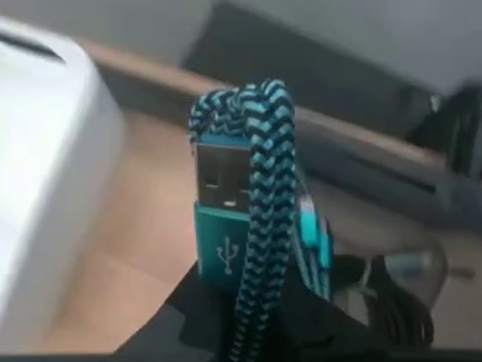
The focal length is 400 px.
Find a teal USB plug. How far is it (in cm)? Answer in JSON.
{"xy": [219, 150], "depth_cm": 7.3}
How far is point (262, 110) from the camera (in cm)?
6.6
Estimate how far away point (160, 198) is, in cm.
27.4
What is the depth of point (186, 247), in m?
0.27
